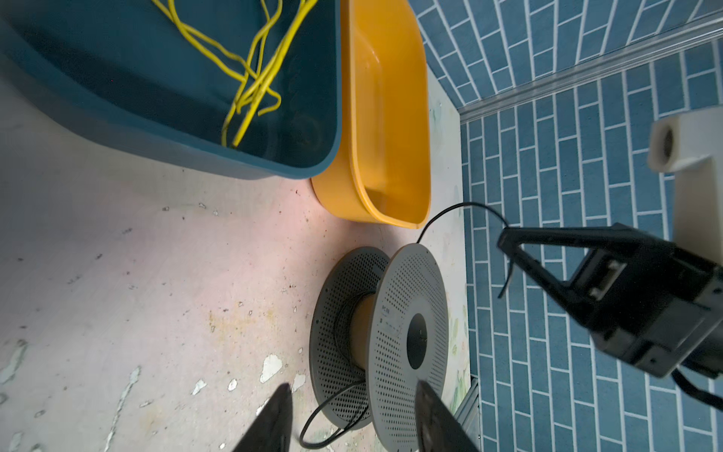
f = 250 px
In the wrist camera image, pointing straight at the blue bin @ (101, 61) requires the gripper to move up.
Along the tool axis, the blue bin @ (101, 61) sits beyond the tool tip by 0.099 m.
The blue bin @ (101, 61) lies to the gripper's left.
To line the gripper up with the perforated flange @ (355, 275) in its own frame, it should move 0.007 m right and 0.074 m down.
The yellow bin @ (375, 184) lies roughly 0.280 m from the fingertips.
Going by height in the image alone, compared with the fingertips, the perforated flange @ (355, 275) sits higher.
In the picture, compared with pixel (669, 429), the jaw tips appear higher.
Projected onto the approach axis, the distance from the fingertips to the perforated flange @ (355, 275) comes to 0.190 m.
